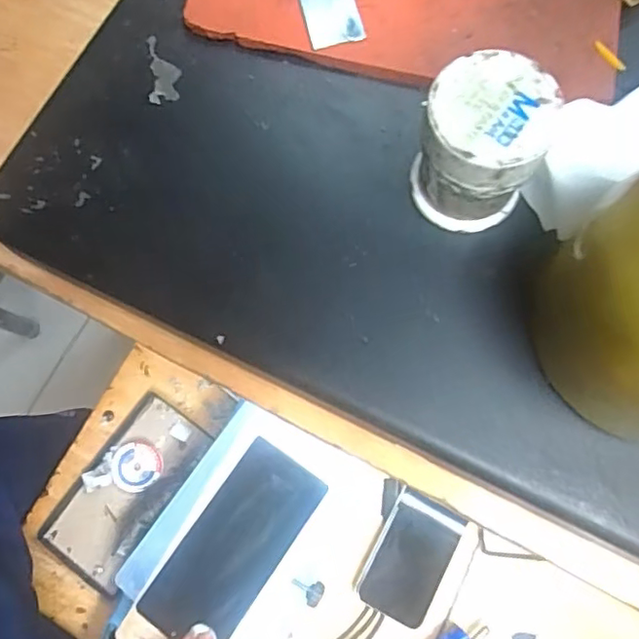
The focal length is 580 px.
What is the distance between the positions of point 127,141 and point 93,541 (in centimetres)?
48.3

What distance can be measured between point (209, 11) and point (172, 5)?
2.0cm

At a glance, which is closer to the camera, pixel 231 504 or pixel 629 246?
pixel 629 246

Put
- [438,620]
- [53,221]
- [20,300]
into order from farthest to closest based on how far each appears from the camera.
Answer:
[20,300] → [438,620] → [53,221]

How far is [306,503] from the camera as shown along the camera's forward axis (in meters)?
0.438

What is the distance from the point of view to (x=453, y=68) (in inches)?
5.90

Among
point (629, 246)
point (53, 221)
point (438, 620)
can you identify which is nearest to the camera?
point (629, 246)

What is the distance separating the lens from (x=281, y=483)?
17.39 inches

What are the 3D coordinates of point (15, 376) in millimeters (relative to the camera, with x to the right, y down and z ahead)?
(-775, 145, 1473)

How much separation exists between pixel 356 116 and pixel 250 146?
3.7cm

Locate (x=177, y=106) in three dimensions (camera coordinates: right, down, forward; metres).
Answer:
(-0.050, -0.075, 0.203)

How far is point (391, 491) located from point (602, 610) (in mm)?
208

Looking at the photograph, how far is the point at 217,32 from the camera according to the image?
203mm

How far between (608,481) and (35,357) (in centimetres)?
153.6

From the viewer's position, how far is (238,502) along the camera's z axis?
0.441 metres

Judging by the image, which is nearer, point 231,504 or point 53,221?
point 53,221

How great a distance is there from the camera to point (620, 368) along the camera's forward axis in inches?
5.91

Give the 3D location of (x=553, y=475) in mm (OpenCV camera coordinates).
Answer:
(67, 45, 166)

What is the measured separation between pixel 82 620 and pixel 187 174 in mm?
515

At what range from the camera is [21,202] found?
0.194 m

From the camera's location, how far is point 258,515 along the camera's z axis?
438 mm

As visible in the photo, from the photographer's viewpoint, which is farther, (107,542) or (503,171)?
(107,542)

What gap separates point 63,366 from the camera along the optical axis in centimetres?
148.0
